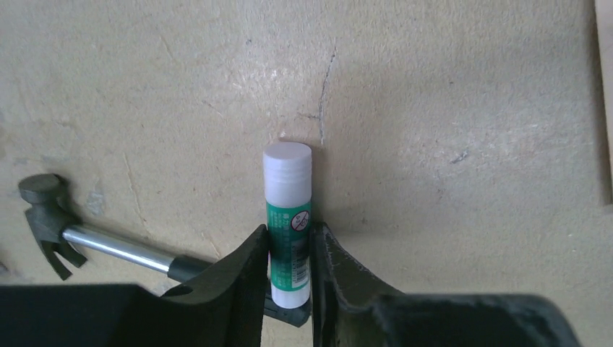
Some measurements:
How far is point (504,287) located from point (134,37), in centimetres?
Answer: about 19.9 cm
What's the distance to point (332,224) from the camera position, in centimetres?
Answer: about 14.9 cm
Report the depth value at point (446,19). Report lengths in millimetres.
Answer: about 103 mm
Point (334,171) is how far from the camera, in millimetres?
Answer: about 136 mm
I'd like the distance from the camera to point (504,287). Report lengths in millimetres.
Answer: about 144 mm
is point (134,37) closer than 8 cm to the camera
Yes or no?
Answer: no
